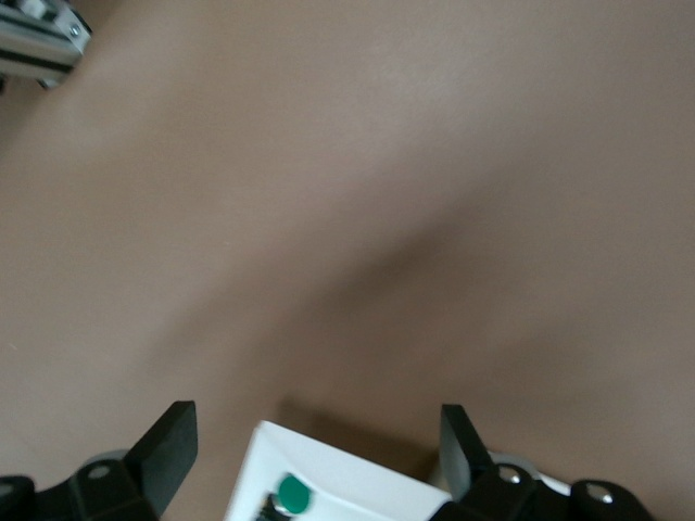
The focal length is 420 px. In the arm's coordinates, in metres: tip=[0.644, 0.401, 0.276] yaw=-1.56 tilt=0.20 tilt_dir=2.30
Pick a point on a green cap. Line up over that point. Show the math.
Green cap: at (293, 493)
Where the gripper would land: (377, 254)
Offset right in the image ~ -0.076 m
Offset up in the image ~ -0.227 m
Image right, in the arm's axes = (cos(yaw), sin(yaw)) = (cos(-1.56), sin(-1.56)) = (0.011, -1.000)
Image up, in the arm's axes = (-sin(yaw), cos(yaw)) = (1.000, 0.011)
Move = offset right * image right + offset up * image up = -0.076 * (0.011, -1.000) + (-0.227) * (1.000, 0.011) = (-0.228, 0.074) m
New position = tip + move = (0.644, 0.401) + (-0.228, 0.074) = (0.416, 0.475) m
Length of the move = sqrt((-0.228)**2 + 0.074**2) = 0.240 m
Lined up already (within 0.02 m)? 0.240 >= 0.02, so no
